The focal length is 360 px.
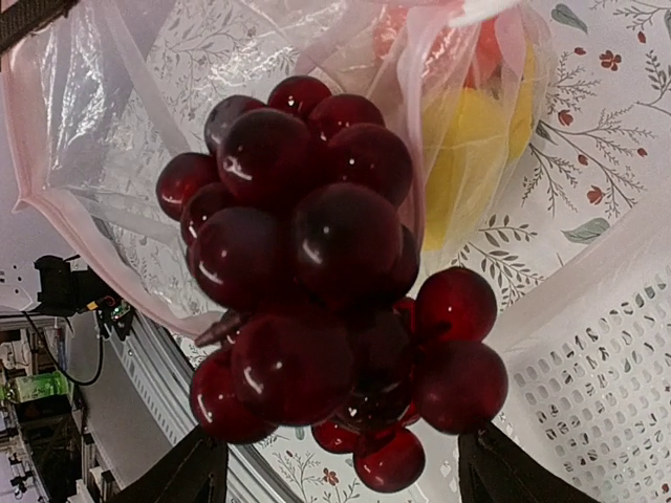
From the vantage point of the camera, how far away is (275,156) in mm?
66

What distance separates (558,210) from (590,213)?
0.075 ft

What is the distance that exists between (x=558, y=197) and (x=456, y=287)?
0.17m

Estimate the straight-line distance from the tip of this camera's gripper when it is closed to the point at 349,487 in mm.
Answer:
248

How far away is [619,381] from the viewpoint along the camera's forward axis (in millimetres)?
171

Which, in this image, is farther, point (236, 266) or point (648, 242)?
point (648, 242)

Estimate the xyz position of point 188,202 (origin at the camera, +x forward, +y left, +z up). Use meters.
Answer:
(0.080, 0.036, 0.011)

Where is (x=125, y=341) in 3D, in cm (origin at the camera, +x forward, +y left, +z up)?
(49.1, 33.9, -14.7)

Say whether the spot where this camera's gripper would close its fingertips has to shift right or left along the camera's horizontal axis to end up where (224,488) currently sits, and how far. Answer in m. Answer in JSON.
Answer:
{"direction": "left", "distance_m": 0.036}

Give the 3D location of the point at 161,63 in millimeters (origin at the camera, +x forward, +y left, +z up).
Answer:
(460, 274, 291)

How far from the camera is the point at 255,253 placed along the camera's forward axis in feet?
0.21

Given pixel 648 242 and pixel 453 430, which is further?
pixel 648 242

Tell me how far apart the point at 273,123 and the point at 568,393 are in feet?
0.78

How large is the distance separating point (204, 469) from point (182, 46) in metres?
0.54

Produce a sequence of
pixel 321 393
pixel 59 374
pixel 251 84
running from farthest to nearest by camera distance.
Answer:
pixel 59 374 → pixel 251 84 → pixel 321 393

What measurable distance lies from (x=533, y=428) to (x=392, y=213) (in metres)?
0.23

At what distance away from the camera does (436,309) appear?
0.264ft

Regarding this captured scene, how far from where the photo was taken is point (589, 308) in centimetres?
18.7

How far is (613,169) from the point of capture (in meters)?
0.18

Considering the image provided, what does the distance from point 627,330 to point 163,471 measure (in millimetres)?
248

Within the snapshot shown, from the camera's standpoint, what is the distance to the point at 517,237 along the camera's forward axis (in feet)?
0.70

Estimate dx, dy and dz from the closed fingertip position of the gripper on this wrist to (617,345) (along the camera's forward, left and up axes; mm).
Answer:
(81, -178, -9)

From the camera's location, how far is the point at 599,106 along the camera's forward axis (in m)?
0.18

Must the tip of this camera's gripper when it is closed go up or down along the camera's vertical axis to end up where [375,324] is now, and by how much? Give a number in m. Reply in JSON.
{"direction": "up", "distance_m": 0.037}

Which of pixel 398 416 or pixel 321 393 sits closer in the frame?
pixel 321 393

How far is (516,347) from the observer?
0.695ft

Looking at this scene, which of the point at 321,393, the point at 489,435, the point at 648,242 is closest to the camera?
the point at 321,393
